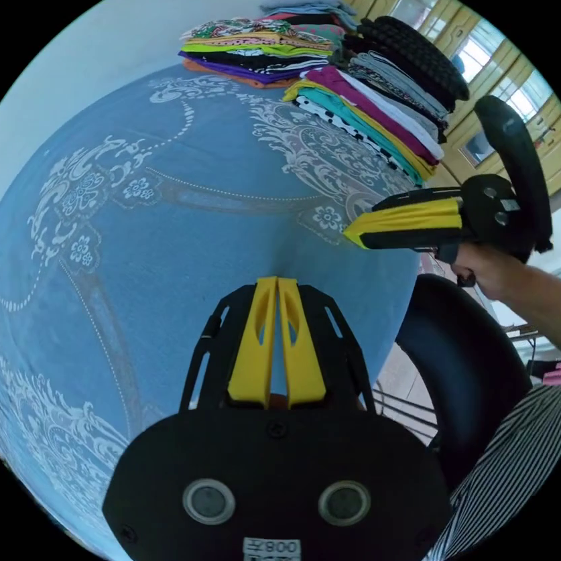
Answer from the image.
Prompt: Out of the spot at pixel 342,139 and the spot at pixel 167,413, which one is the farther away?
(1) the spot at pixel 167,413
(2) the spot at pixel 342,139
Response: (2) the spot at pixel 342,139

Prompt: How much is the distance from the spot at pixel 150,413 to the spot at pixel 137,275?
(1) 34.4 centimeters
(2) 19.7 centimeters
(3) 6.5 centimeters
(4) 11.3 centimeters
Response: (2) 19.7 centimeters

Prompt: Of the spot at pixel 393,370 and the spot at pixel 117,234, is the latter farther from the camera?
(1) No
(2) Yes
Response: (1) No

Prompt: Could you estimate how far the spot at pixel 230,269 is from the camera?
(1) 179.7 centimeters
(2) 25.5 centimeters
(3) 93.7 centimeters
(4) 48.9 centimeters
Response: (2) 25.5 centimeters

